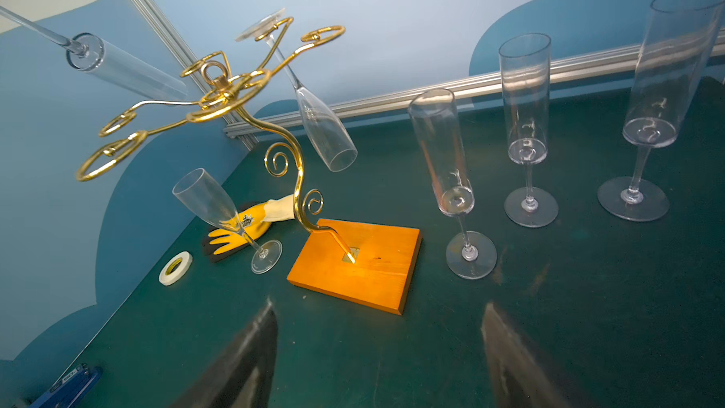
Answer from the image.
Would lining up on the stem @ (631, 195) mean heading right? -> yes
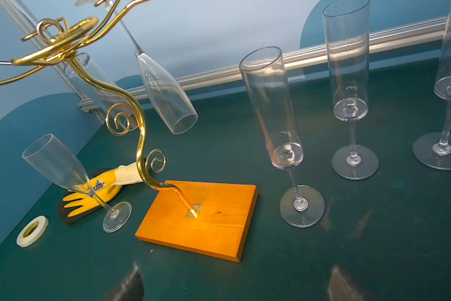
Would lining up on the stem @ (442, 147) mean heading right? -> yes
